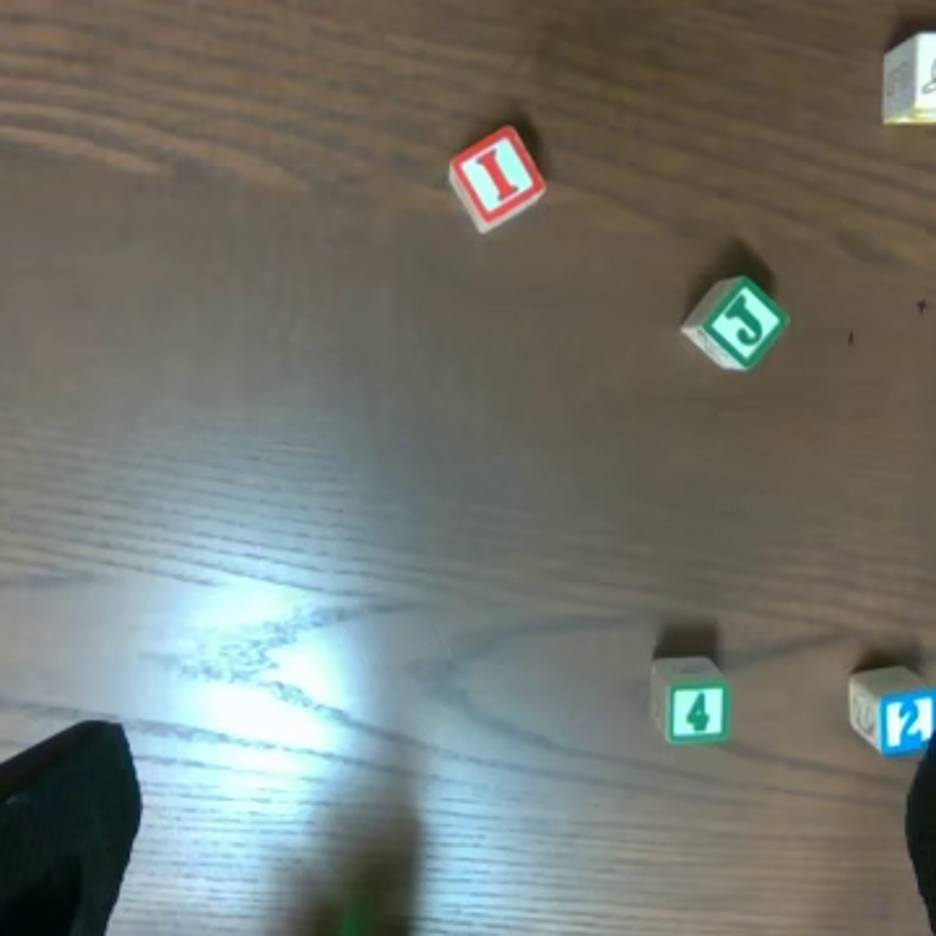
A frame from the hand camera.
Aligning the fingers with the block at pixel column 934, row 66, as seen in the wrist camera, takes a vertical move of 69 millimetres up.
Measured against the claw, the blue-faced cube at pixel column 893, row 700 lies right.
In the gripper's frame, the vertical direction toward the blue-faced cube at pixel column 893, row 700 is down.
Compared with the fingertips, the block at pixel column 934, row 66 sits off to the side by 179 millimetres to the right.
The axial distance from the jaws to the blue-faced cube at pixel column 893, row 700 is 240 millimetres.
